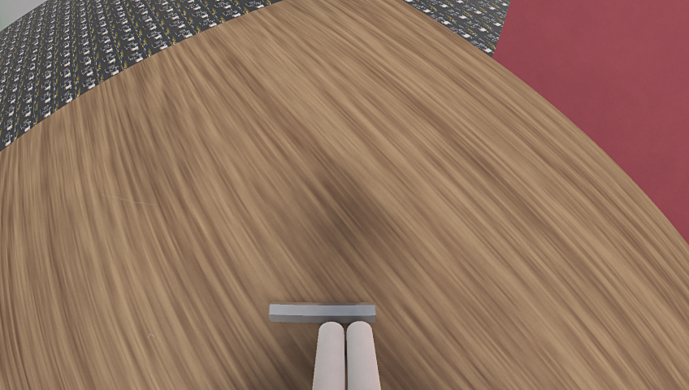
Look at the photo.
end effector approach distance the driver bit: 7mm
hand lateral shift for the driver bit: 9mm left
offset from gripper axis to point (x=131, y=89): 143mm left and 109mm up
left or right from the jaws to point (x=639, y=227): right
fingertips to point (x=162, y=120): 158mm
